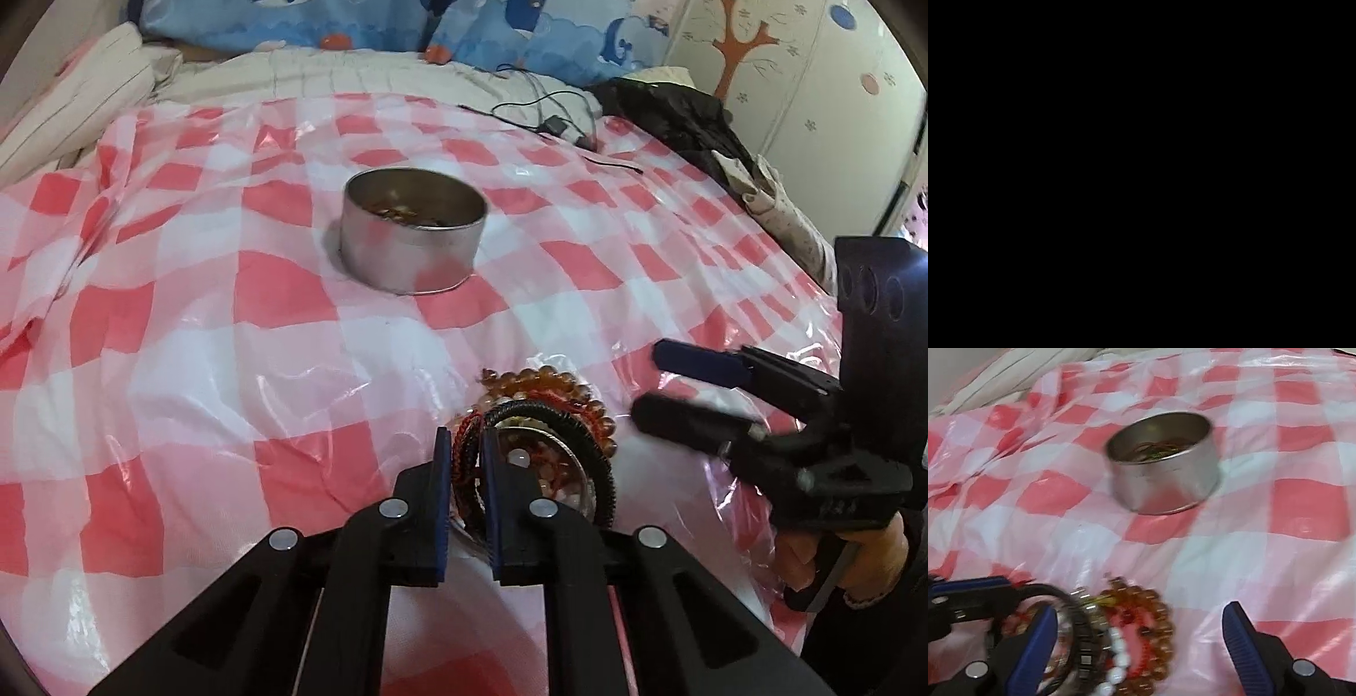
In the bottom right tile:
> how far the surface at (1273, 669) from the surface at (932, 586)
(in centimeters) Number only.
18.2
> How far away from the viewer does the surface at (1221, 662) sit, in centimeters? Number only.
14.0
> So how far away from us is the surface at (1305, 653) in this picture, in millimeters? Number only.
125
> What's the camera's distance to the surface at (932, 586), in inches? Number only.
6.0
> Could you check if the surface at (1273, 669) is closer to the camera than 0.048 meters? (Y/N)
N
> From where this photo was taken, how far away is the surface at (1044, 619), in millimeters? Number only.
103
